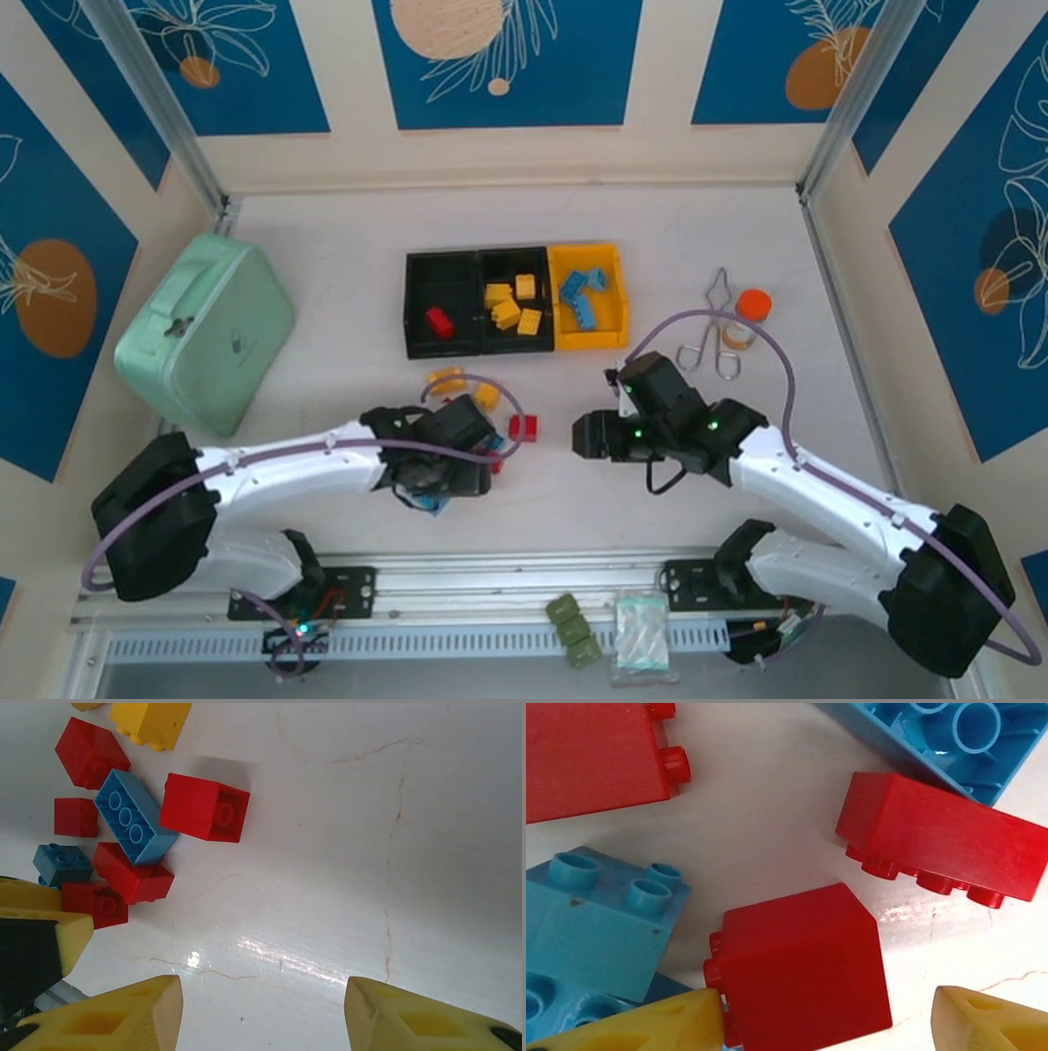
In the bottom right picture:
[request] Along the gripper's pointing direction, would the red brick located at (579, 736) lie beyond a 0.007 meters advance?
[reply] Yes.
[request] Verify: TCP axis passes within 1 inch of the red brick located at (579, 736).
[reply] No.
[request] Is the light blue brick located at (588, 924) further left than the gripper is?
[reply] Yes.
